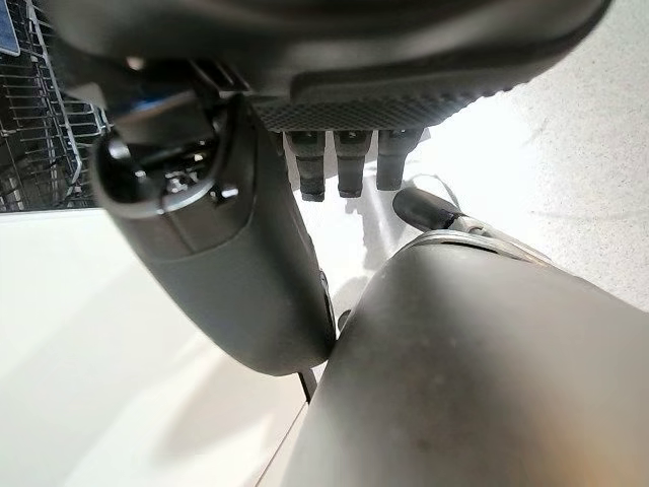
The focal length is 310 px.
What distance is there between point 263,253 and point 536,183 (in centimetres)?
65.7

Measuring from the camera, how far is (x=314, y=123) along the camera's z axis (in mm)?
76

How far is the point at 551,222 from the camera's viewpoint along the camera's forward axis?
567 mm

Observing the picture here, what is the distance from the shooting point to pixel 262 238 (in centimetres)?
6.0

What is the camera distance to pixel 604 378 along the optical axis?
5.1 cm

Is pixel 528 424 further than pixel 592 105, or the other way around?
pixel 592 105

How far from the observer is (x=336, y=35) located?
0.145 feet

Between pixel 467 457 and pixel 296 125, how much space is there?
0.08 metres

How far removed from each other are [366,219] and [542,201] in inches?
12.68

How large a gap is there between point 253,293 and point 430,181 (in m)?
0.60

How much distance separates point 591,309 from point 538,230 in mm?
612

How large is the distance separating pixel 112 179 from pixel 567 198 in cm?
70.1

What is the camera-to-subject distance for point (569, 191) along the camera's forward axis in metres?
0.56

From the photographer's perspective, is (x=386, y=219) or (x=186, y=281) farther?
(x=386, y=219)

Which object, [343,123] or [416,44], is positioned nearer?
[416,44]

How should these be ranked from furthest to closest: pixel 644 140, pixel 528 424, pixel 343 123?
pixel 644 140, pixel 343 123, pixel 528 424

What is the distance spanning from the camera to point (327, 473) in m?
0.06

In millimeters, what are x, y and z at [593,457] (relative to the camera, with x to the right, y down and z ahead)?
(38, 28, 42)

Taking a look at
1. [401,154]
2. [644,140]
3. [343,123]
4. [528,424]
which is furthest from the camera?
[644,140]

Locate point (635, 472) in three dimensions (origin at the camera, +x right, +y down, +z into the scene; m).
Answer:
(0.044, 0.031, 0.042)

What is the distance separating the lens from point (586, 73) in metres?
0.53

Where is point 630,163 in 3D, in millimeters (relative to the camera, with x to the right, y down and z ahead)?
(534, -157, 530)

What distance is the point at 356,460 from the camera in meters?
0.06
